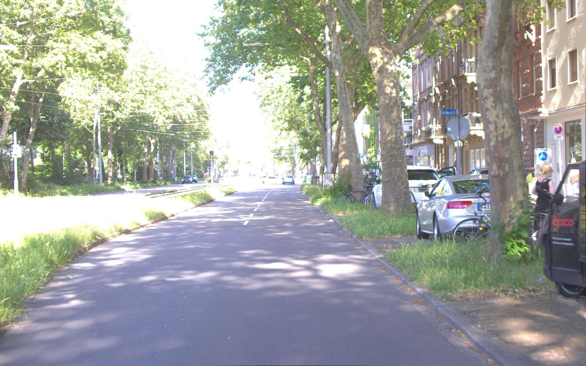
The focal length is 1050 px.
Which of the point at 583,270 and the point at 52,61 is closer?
the point at 583,270

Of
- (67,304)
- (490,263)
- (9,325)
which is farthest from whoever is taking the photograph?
(490,263)

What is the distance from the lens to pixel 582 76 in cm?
4801

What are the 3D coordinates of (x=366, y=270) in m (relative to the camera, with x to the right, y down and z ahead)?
(1.17, 1.41, 16.21)

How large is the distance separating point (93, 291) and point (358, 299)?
3451 mm

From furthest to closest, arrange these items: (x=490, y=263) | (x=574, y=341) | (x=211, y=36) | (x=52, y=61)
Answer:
(x=52, y=61) > (x=211, y=36) > (x=490, y=263) > (x=574, y=341)

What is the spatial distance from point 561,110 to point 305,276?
36.6m

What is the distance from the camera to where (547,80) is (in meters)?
53.8

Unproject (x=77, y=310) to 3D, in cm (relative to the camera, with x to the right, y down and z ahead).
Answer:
(-234, 143, 1146)

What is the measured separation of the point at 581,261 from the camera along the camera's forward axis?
1089 cm

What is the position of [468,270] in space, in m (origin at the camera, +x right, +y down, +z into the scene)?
(2.12, 1.09, 12.47)

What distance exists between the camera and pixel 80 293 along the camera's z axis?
42.5 feet

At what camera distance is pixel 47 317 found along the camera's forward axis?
433 inches

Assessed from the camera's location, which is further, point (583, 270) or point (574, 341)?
point (583, 270)

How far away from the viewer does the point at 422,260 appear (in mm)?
15173

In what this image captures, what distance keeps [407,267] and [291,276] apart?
1814 millimetres

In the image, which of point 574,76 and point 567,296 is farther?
point 574,76

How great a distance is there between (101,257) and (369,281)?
605 centimetres

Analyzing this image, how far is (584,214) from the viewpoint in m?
10.3

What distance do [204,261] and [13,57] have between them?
168ft

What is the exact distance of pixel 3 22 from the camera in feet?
214

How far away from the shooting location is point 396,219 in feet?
85.0

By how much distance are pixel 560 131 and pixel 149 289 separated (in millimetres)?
41031
